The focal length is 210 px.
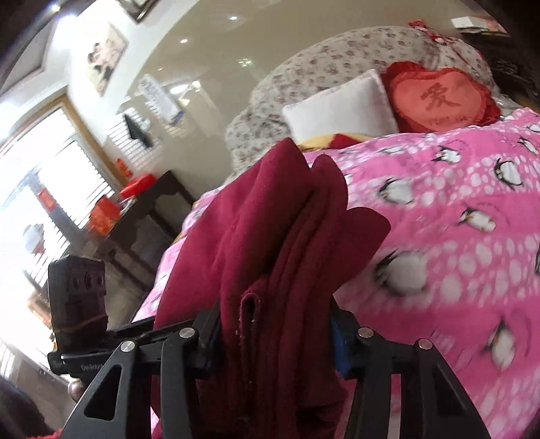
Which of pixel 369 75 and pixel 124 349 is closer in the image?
pixel 124 349

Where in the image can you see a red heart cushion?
(438, 98)

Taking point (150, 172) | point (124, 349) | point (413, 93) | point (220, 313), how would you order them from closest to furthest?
point (124, 349) < point (220, 313) < point (413, 93) < point (150, 172)

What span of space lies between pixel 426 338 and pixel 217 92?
144.2 centimetres

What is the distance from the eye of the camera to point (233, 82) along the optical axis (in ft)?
3.164

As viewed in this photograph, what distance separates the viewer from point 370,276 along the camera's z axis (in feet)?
0.572

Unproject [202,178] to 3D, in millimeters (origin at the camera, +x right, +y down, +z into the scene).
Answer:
(-588, -524, 1662)

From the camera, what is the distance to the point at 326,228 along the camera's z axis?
4.19 inches

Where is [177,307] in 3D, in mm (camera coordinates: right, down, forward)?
(-75, 54, 149)

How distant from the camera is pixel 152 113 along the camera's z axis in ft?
4.232

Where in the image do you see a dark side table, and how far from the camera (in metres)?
[142, 215], 1.470 metres

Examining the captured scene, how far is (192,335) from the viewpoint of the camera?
73 mm

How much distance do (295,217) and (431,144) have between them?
32.7 centimetres

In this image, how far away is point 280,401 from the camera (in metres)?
0.070

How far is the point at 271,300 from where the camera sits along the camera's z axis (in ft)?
0.293

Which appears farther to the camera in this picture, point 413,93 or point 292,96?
point 292,96

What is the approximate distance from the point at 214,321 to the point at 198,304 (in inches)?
2.37

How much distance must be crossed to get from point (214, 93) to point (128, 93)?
3.225ft

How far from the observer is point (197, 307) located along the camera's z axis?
13.8 centimetres
